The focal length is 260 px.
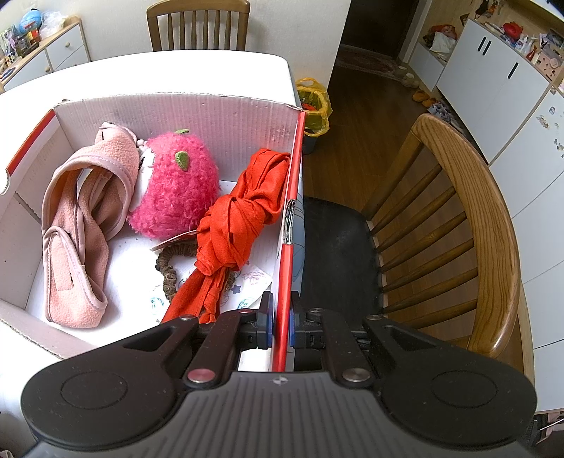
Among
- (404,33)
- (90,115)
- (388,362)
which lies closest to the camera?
(388,362)

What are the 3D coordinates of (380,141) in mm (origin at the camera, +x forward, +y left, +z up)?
(1332, -525, 569)

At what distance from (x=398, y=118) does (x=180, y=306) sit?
5.749 feet

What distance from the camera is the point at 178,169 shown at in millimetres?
187

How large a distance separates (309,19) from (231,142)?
39.61 inches

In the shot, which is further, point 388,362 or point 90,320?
point 90,320

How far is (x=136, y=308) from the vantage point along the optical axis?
20.1 cm

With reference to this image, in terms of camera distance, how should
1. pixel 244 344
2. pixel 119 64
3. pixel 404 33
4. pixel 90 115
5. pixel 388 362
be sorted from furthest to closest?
pixel 404 33
pixel 119 64
pixel 90 115
pixel 244 344
pixel 388 362

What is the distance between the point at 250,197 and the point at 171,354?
150mm

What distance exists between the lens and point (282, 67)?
15.68 inches

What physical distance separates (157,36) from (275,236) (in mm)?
1110

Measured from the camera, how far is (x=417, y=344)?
74mm

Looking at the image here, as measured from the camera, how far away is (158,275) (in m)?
0.217

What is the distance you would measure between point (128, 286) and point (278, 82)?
0.365 m

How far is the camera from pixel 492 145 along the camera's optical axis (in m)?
1.138

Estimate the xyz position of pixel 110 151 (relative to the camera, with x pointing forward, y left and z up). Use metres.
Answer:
(0.161, 0.136, 0.071)

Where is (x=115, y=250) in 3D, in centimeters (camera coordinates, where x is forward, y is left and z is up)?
(22.0, 16.7, -0.7)

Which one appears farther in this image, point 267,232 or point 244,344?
point 267,232

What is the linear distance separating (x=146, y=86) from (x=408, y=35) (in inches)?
96.03

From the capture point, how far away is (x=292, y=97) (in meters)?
0.359

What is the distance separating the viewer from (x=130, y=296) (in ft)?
0.672

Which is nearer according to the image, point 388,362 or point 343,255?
point 388,362

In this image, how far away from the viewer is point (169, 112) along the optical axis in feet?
0.619
